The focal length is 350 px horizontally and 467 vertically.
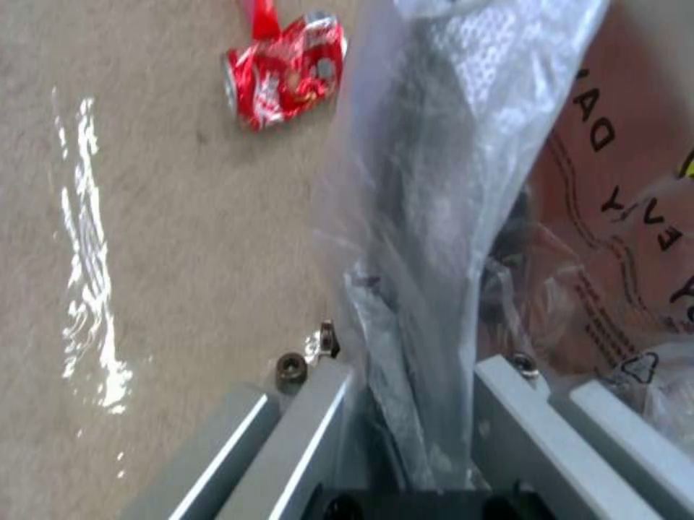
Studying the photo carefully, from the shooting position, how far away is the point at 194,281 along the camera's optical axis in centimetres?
36.4

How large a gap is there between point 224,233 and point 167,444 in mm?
171

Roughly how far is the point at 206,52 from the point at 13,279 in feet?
0.784

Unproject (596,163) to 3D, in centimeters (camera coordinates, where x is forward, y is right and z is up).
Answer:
(15.1, 10.7, 3.0)

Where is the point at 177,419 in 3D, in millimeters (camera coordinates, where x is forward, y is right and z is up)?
(358, -174, -126)

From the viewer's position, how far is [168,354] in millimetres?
355

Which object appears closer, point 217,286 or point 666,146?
point 666,146

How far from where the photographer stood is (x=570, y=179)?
161 millimetres

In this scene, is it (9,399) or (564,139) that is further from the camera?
(9,399)

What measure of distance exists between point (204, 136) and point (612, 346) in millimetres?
363

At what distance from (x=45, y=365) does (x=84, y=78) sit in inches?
8.04

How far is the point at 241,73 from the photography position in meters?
0.347

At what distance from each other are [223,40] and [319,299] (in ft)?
0.774

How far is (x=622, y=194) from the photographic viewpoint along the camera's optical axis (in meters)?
0.148

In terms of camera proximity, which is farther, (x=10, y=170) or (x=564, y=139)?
(x=10, y=170)

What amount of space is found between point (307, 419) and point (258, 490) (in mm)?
16

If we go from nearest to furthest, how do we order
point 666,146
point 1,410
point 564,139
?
1. point 666,146
2. point 564,139
3. point 1,410

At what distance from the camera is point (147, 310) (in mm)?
349

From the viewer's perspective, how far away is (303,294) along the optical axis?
1.326 feet

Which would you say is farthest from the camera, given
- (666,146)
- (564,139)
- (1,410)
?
(1,410)

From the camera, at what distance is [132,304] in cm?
34.4

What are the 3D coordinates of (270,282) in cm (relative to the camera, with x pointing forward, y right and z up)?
(39.1, -8.5, -2.2)

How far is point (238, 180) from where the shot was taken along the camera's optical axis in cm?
37.9
